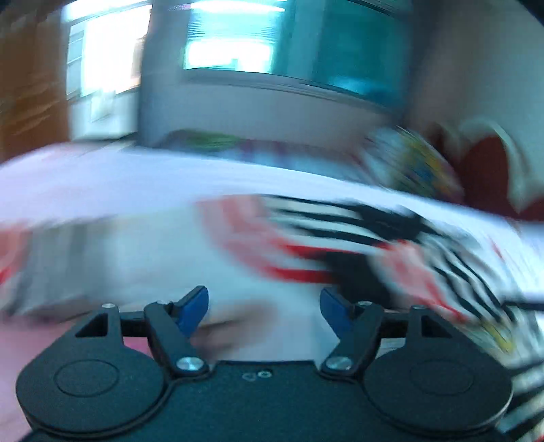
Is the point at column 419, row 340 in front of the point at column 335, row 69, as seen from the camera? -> yep
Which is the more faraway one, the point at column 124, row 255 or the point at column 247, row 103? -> the point at column 247, row 103
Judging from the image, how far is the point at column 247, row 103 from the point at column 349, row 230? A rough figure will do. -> 159 cm
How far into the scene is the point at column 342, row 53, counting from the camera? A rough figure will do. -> 150 cm
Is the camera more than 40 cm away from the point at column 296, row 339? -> nope
